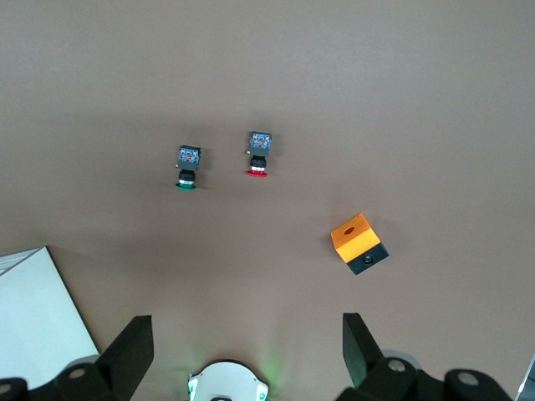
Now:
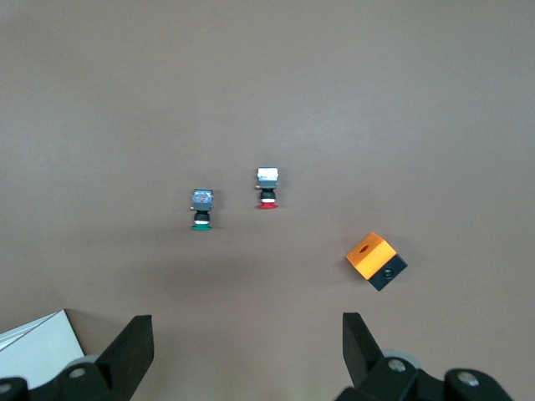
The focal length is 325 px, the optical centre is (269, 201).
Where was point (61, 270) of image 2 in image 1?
[41, 208]
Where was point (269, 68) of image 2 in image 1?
[277, 15]
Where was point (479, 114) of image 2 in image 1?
[505, 103]
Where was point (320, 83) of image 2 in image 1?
[334, 42]
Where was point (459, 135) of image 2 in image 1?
[477, 124]
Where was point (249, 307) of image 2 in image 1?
[227, 267]
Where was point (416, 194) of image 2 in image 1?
[415, 180]
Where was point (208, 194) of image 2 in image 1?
[195, 153]
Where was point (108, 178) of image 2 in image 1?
[89, 120]
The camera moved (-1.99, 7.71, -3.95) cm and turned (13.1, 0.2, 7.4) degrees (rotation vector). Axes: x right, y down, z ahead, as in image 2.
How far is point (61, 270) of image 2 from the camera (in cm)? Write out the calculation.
Same point in image 1: (41, 208)
Lens distortion: small
Without the rotation = (41, 208) rotated by (-13.1, -0.2, -7.4) degrees = (37, 315)
Disparity in y = 315 − 270 = 45 px
Pixels from centre = 315 − 201 = 114 px
Depth = (focal length × move down − pixels from centre × move ahead) / disparity = (325 × 7.71 − 114 × (-3.95)) / 45 = (2505.75 − (-450.3)) / 45 = 2956.05 / 45 = 65.7 cm
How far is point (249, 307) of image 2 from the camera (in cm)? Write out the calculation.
Same point in image 1: (227, 267)
Lens distortion: small
Without the rotation = (227, 267) rotated by (-13.1, -0.2, -7.4) degrees = (237, 355)
Disparity in y = 355 − 307 = 48 px
Pixels from centre = 355 − 201 = 154 px
Depth = (focal length × move down − pixels from centre × move ahead) / disparity = (325 × 7.71 − 154 × (-3.95)) / 48 = (2505.75 − (-608.3)) / 48 = 3114.05 / 48 = 64.9 cm
